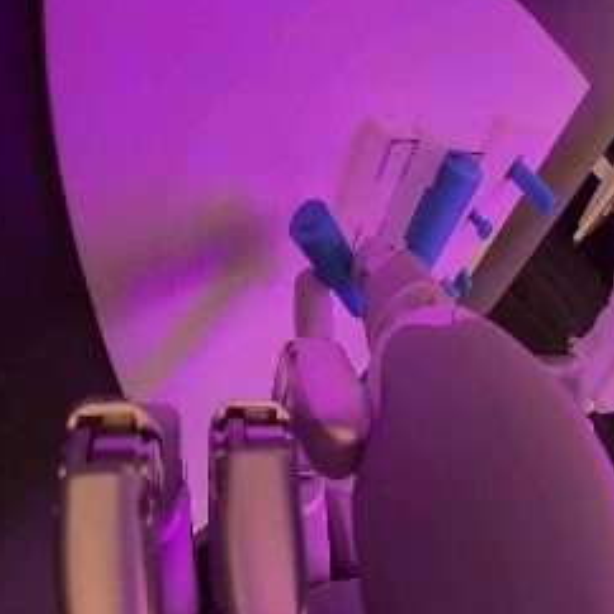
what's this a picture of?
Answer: a robot hand is pinching a blue cylinder over a table, with more blue pieces nearby.
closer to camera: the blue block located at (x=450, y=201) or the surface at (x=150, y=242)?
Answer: The surface at (x=150, y=242).
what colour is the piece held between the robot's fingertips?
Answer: it's blue.
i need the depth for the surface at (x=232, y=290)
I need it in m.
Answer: 0.150 m.
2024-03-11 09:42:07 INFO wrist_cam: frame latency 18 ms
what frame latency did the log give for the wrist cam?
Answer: 18 ms
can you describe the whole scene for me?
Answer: a robot hand with metallic, jointed fingers reaches over a pale tabletop lit in strong pink and purple light. it's holding a blue cylinder, and several other blue pieces and some pale blocky shapes sit further along the table. the area around the table is mostly dark.
